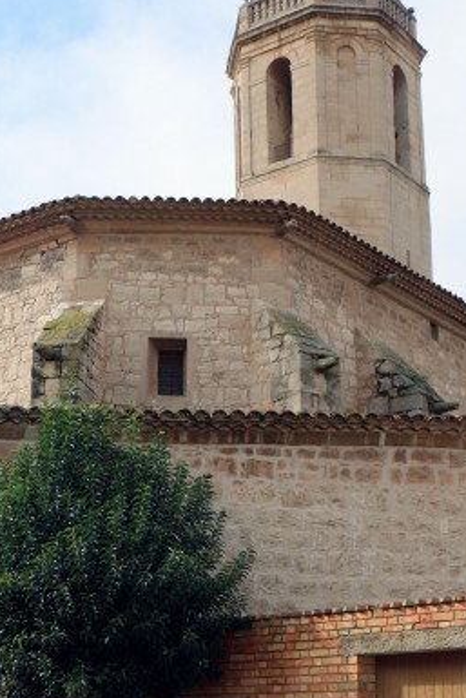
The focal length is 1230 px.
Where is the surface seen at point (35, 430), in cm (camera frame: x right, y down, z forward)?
(-205, 84, 1265)

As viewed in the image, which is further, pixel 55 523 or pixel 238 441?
pixel 238 441

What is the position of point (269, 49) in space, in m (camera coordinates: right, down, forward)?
(0.74, -6.20, 25.72)

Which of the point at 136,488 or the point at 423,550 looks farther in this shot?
the point at 423,550

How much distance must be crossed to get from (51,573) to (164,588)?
3.12 ft

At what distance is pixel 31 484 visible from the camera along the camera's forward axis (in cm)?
1068

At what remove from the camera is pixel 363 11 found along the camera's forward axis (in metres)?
25.2

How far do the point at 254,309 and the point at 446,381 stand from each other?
463cm

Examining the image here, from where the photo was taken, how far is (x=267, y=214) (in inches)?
655

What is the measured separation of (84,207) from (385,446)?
582cm

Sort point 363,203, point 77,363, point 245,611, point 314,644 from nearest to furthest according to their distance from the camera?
point 314,644 < point 245,611 < point 77,363 < point 363,203

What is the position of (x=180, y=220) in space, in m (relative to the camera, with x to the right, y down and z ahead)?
(-0.72, -1.76, 16.89)

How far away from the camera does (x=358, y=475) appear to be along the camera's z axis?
13173 mm

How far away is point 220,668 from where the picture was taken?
34.6 ft

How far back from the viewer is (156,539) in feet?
34.2

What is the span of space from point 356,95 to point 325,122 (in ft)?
2.91

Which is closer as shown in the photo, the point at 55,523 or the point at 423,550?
the point at 55,523

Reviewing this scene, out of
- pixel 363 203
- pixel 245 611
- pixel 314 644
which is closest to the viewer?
pixel 314 644

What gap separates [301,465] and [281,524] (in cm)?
68

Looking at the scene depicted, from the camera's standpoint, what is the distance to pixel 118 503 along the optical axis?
10.4m

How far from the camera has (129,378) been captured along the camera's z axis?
16.6m

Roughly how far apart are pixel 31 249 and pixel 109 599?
8.59 m

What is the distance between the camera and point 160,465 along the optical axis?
36.3 ft
